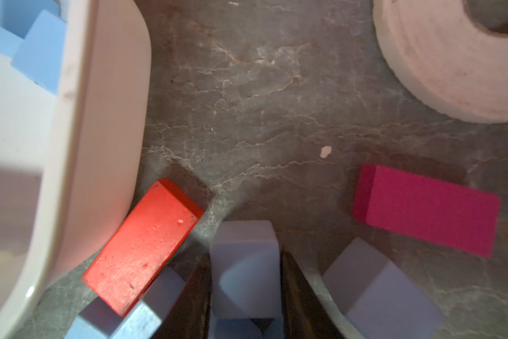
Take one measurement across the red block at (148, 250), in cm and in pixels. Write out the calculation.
Real size ≈ 2.9 cm
Edge pixels: (119, 228), (165, 263)
Size in the image = √((165 − 119)² + (263 − 228)²) = 58 px
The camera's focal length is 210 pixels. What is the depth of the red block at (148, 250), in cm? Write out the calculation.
Distance from the camera = focal length × real size / size in the image = 210 × 2.9 / 58 = 10.5 cm
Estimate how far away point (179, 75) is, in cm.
12.4
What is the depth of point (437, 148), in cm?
11.6
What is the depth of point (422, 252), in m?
0.11
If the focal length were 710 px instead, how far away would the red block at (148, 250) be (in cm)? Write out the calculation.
Distance from the camera = focal length × real size / size in the image = 710 × 2.9 / 58 = 35.5 cm
